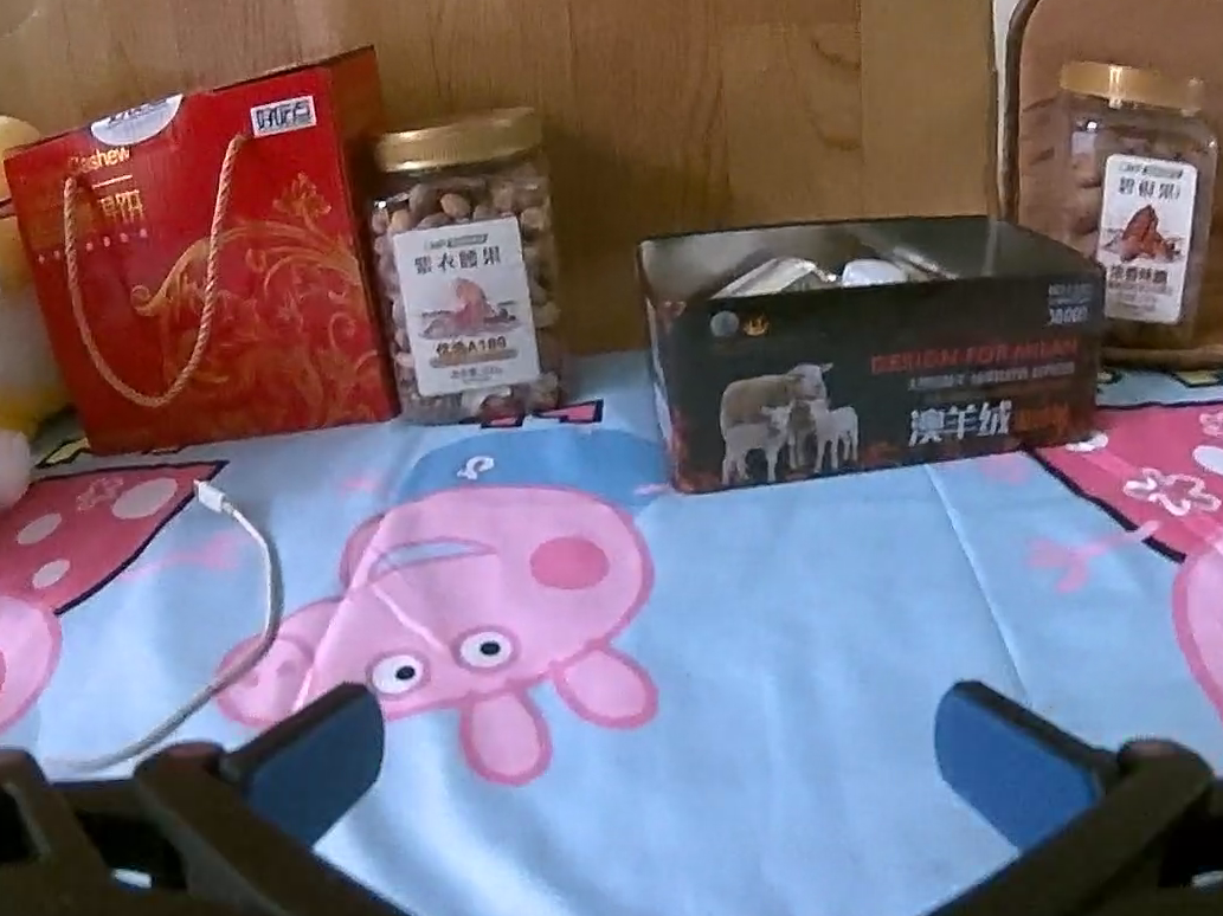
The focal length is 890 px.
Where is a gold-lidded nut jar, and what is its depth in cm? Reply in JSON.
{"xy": [461, 214], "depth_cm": 39.9}
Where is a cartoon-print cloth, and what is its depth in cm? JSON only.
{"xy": [658, 710], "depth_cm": 26.1}
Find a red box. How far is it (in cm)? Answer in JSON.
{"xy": [296, 348], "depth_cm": 43.0}
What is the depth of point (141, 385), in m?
0.42
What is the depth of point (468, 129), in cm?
38.5
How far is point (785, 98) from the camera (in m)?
0.50
